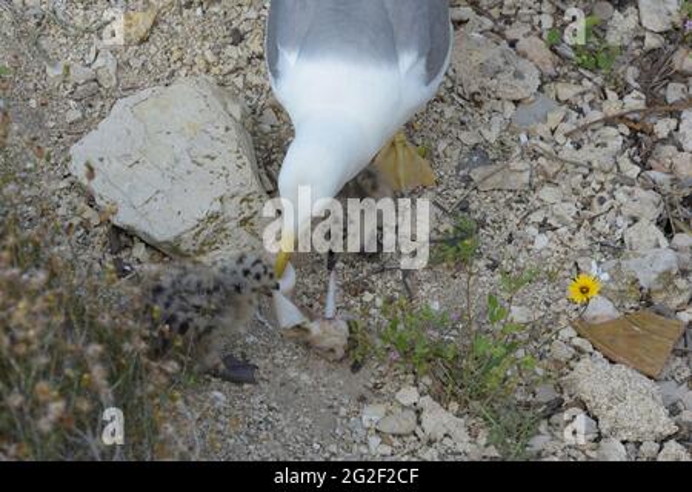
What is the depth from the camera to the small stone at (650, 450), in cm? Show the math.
Edge pixels: (638, 450), (659, 450)
Actual size across the view ≈ 6.0 cm
Apparent size = 659 - 638 = 21 px
Focal length ≈ 1150 px
Distance from the camera = focal length × actual size / apparent size = 1150 × 6.0 / 21 = 328.6 cm
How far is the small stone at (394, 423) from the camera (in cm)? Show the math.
Edge pixels: (376, 425), (416, 425)
Actual size across the view ≈ 11.6 cm
Apparent size = 416 - 376 = 40 px
Distance from the camera = focal length × actual size / apparent size = 1150 × 11.6 / 40 = 333.5 cm
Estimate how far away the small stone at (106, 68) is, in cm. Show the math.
Edge pixels: (104, 48), (104, 87)
Actual size across the view ≈ 14.2 cm
Apparent size = 87 - 48 = 39 px
Distance from the camera = focal length × actual size / apparent size = 1150 × 14.2 / 39 = 418.7 cm
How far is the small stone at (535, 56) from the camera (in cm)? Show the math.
Edge pixels: (517, 42), (555, 73)
Actual size across the view ≈ 19.0 cm
Apparent size = √((555 - 517)² + (73 - 42)²) = 49 px
Distance from the camera = focal length × actual size / apparent size = 1150 × 19.0 / 49 = 445.9 cm
